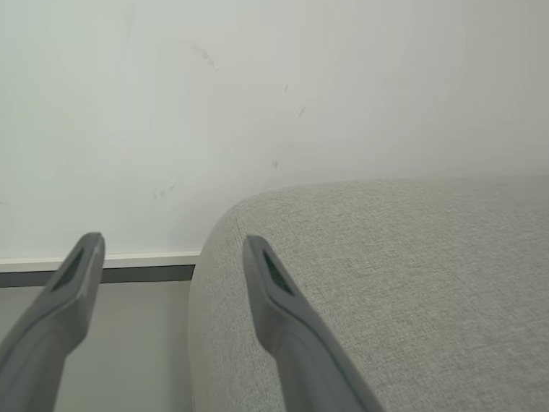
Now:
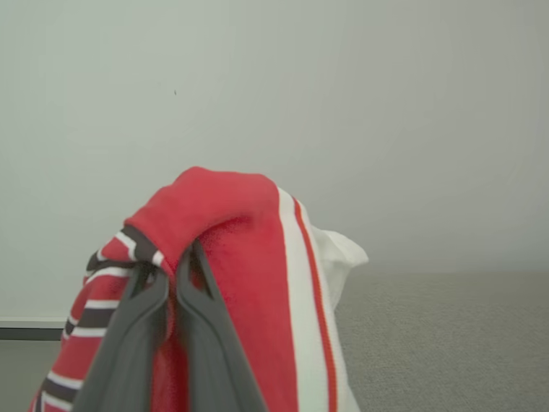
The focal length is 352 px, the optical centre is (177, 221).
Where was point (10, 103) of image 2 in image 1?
out of view
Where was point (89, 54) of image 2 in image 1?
out of view
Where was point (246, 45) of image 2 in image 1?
out of view
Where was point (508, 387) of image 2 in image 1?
out of view
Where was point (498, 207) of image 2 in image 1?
out of view
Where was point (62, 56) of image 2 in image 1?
out of view
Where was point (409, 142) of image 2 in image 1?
out of view
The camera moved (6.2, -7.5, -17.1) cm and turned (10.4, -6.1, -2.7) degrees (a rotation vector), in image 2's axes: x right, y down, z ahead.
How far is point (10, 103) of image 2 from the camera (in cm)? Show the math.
In image 1: out of view, so can't triangulate
Depth ≈ 66.3 cm
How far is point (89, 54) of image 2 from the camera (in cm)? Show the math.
In image 1: out of view, so can't triangulate
Depth ≈ 62.3 cm
